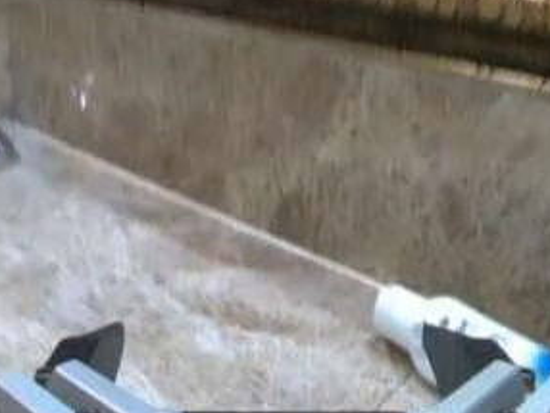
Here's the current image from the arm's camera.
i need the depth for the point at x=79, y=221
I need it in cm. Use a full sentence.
The camera sees the point at x=79, y=221 at a depth of 53.1cm.
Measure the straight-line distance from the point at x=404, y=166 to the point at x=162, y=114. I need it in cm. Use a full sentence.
Taking depth into account, the point at x=404, y=166 and the point at x=162, y=114 are 23.0cm apart.
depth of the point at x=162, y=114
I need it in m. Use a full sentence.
The point at x=162, y=114 appears at a camera distance of 0.559m.
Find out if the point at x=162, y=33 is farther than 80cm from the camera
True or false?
false
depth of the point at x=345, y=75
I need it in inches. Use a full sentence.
The point at x=345, y=75 lies at roughly 17.7in from the camera.
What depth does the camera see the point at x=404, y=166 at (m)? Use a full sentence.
The point at x=404, y=166 appears at a camera distance of 0.438m.
